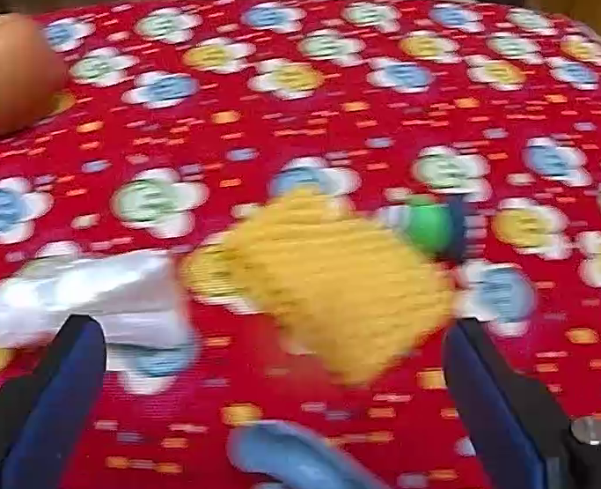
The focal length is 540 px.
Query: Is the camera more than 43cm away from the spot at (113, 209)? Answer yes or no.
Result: No
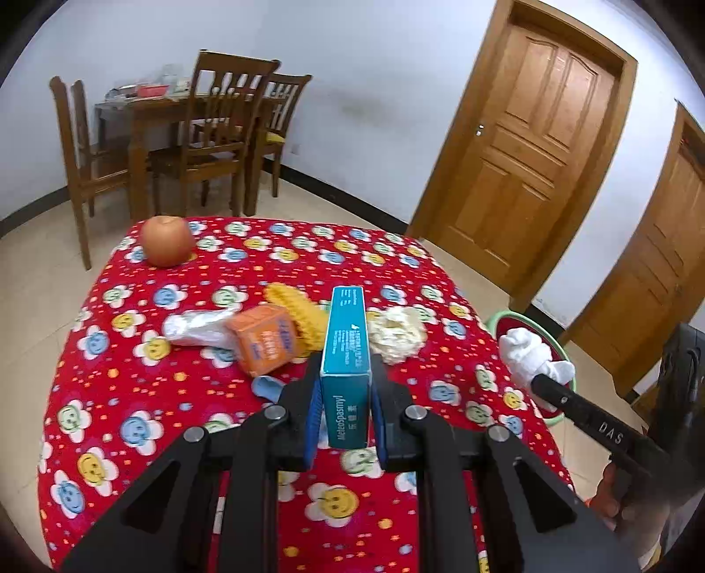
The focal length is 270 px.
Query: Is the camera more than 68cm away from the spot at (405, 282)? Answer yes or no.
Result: No
